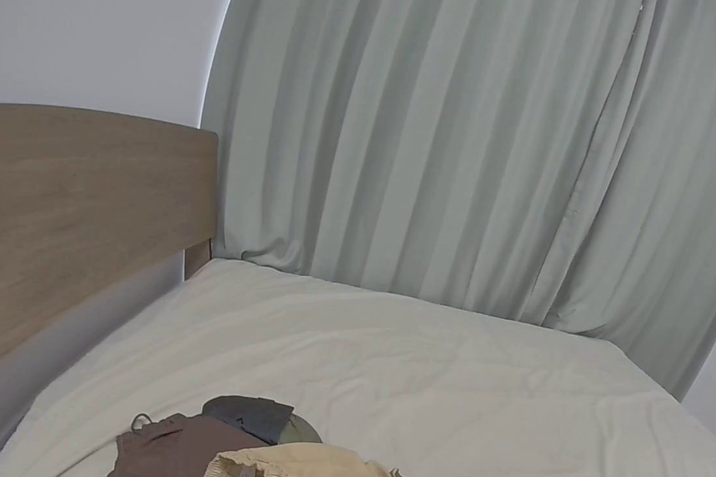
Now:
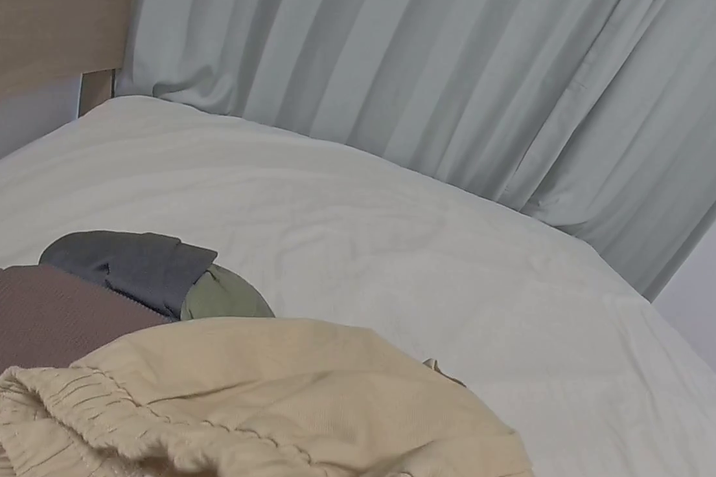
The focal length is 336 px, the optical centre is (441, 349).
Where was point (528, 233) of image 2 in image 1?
[538, 351]
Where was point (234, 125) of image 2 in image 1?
[302, 287]
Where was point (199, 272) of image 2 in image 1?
[285, 421]
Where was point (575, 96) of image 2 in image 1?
[572, 221]
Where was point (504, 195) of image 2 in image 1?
[525, 314]
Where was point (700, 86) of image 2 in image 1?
[691, 177]
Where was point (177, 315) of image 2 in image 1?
[275, 444]
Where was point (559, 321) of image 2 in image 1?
[531, 433]
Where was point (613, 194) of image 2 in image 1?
[626, 295]
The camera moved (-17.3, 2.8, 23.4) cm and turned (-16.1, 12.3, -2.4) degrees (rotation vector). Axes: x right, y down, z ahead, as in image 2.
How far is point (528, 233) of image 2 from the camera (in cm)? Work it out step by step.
Match in image 1: (538, 351)
Lens distortion: small
Without the rotation = (538, 351) rotated by (16.1, -12.3, 2.4) degrees = (467, 258)
Parallax in x = 467 − 528 = -61 px
Pixels from centre = 467 − 441 = 26 px
Depth = (focal length × move right − pixels from centre × move ahead) ÷ parallax = (336 × (-17.3) − 26 × 23.4) ÷ (-61) = (-5812.8 − 608.4) ÷ (-61) = -6421.2 ÷ (-61) = 105.3 cm
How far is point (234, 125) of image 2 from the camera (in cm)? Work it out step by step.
Match in image 1: (302, 287)
Lens distortion: too large to triangulate
Depth by eye ≈ 67.2 cm
